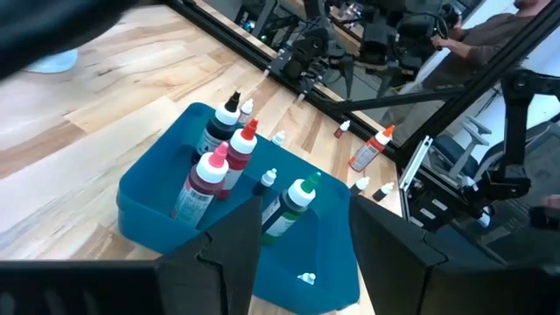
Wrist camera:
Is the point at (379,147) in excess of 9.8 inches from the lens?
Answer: Yes
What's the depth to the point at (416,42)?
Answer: About 22.8 inches
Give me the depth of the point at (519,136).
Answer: About 25.5 inches
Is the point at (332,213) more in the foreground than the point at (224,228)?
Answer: No
